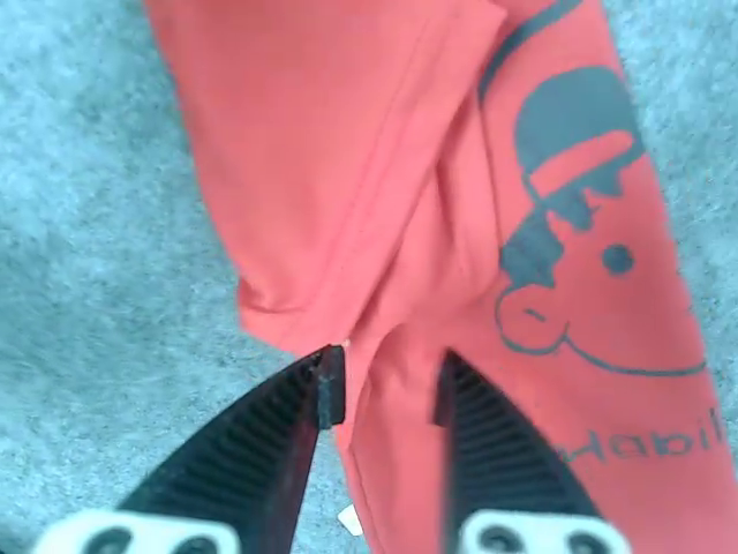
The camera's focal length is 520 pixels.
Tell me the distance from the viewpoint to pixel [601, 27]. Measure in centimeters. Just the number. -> 14.7
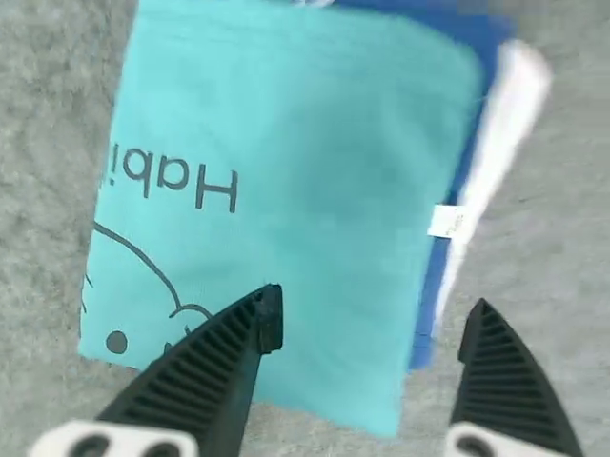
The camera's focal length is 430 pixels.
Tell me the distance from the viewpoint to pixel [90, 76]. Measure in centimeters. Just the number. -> 20.2
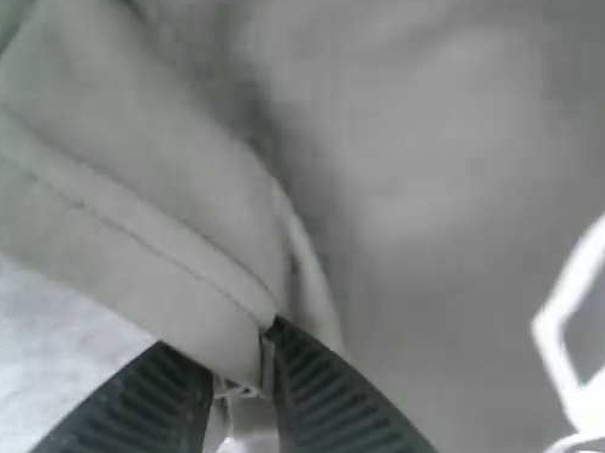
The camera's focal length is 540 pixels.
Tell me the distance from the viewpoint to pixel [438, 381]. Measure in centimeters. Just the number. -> 16.0
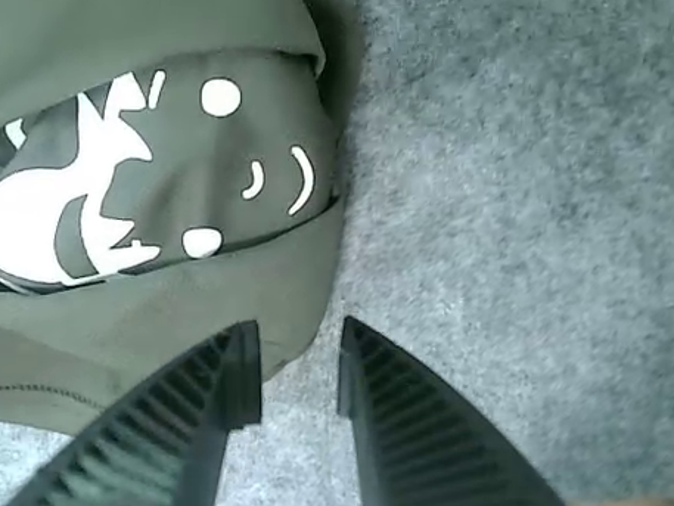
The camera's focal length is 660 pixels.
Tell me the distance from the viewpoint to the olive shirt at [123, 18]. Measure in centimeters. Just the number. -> 16.7
